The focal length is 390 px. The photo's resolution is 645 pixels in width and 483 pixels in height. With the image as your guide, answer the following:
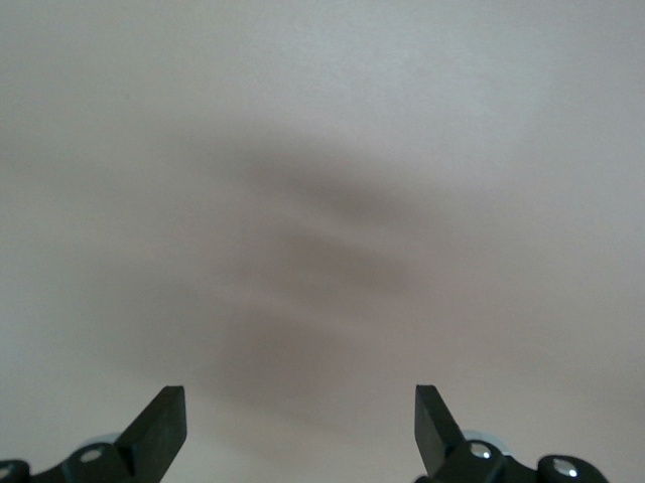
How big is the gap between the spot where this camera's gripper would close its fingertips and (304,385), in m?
0.23

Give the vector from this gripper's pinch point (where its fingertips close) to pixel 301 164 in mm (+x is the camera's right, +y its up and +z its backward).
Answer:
(-9, 127, -146)

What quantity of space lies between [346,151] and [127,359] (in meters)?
0.29

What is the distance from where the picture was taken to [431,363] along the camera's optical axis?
1.198ft

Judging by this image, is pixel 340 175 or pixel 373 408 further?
pixel 373 408

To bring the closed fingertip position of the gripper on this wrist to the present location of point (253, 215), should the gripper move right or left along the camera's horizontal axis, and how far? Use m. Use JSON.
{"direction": "left", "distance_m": 0.050}

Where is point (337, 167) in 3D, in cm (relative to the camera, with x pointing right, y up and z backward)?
(0.9, 6.2, -31.0)

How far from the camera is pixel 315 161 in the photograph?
30.9 cm

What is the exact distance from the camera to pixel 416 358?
0.36m

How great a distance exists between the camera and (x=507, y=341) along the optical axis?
35.1 centimetres

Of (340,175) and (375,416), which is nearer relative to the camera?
(340,175)

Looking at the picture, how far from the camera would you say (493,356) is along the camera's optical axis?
0.36 metres

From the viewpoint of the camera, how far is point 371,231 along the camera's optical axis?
1.068 ft

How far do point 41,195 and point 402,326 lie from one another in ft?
1.09

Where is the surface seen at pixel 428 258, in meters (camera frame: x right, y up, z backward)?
(0.087, -0.010, -0.331)

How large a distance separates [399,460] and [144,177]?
0.37 metres

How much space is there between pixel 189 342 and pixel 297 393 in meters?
0.12

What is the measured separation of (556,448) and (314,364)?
25.1 cm

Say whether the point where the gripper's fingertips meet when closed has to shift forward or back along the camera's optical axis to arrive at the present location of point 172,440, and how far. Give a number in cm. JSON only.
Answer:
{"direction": "back", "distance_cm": 2.5}

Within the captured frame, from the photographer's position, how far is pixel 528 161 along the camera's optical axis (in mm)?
299

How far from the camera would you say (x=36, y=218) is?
0.34m

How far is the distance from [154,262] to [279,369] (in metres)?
0.15

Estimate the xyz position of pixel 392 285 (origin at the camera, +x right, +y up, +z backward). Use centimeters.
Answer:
(5.8, -3.4, -34.2)

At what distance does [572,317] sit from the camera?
33.9 centimetres
